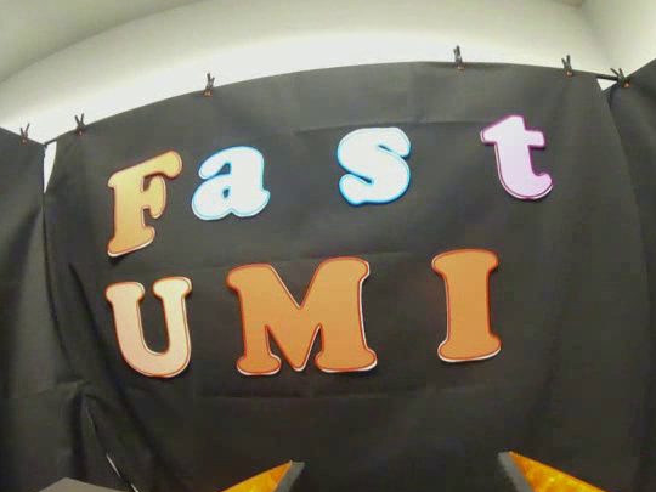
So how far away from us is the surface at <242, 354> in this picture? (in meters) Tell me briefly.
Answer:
Looks like 0.983 metres.
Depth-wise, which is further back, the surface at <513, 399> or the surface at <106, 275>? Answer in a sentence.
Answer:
The surface at <106, 275> is deeper.
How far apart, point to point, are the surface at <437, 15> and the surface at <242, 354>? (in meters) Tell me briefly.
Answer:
Best guess: 1.535 metres.
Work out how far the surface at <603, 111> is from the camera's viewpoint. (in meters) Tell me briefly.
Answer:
About 0.994 metres.
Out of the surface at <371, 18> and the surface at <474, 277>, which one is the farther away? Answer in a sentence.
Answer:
I'd go with the surface at <371, 18>.
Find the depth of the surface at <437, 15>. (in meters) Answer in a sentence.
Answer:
The camera is 1.240 metres from the surface at <437, 15>.
